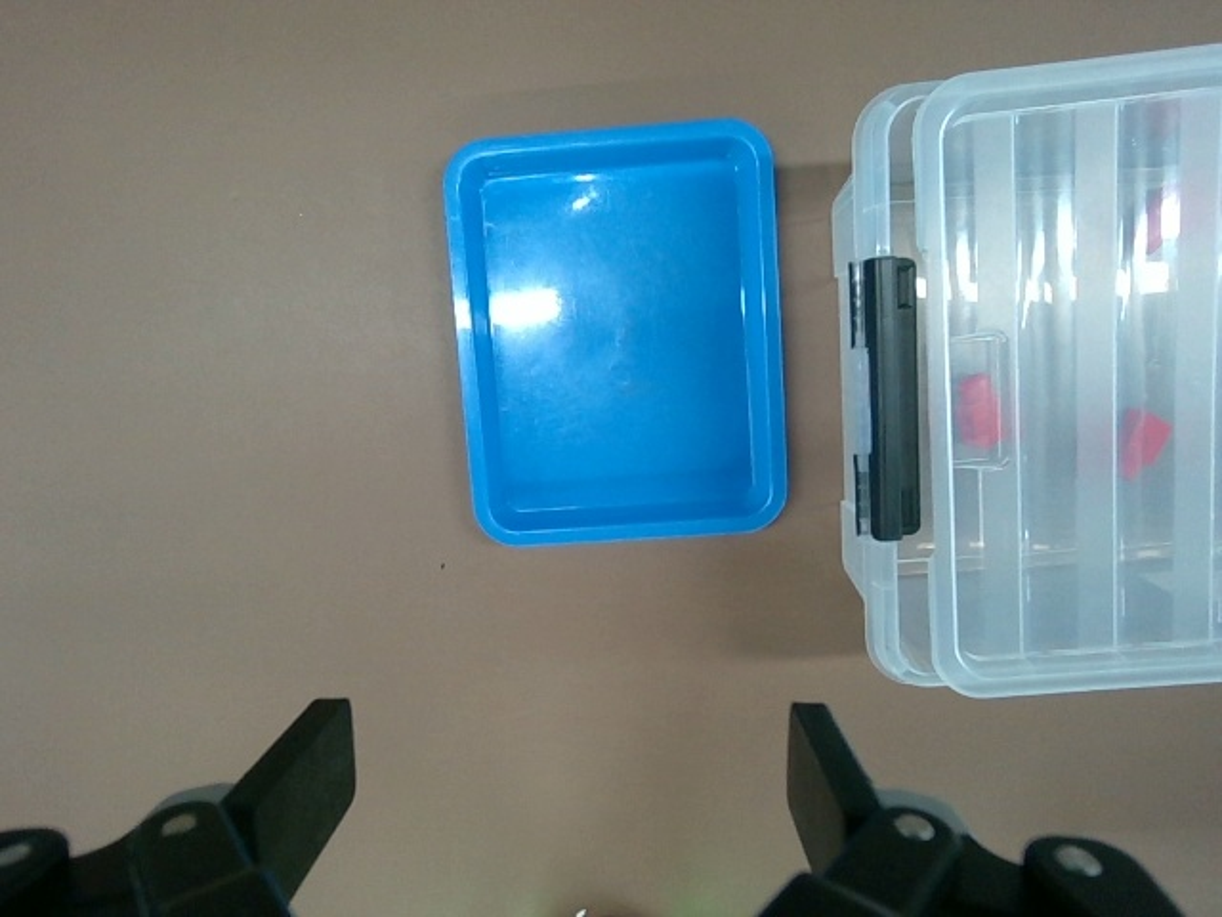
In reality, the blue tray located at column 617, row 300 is 10.3 in wide.
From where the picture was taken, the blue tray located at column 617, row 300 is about 24.8 in away.
